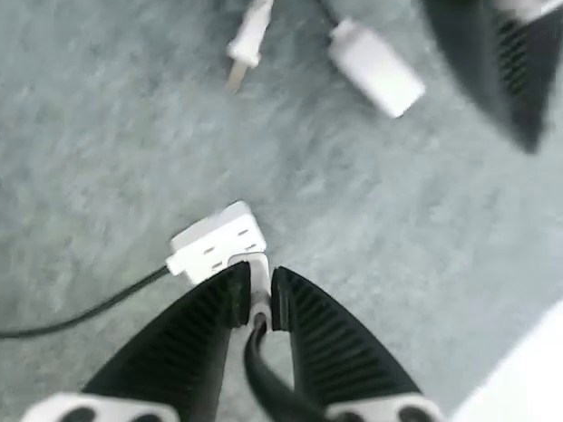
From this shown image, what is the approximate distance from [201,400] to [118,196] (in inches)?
6.41

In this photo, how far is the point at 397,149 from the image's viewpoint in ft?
0.861

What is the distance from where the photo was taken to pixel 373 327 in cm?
33.1

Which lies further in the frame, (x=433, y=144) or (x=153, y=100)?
(x=433, y=144)

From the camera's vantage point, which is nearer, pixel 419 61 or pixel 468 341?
pixel 419 61

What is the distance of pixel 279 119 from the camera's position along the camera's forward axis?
23.0 centimetres

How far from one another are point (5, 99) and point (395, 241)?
0.810 feet

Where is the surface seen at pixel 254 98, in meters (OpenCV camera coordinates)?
(-0.015, -0.061, 0.221)

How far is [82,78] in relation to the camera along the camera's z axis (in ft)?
0.633

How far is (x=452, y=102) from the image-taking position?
0.259 metres

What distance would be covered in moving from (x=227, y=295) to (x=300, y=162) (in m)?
0.142

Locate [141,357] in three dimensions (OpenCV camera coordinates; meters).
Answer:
(-0.030, 0.031, 0.087)

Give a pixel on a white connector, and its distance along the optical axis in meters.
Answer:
[375,68], 0.205 meters

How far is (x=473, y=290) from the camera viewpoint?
0.350m

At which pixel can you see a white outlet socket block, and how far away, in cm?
[215,248], 23.3 cm

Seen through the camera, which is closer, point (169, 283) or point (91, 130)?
point (91, 130)

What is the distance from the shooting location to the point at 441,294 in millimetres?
340

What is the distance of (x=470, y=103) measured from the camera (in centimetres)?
26.4

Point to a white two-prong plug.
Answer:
(255, 269)

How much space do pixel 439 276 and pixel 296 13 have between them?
230mm
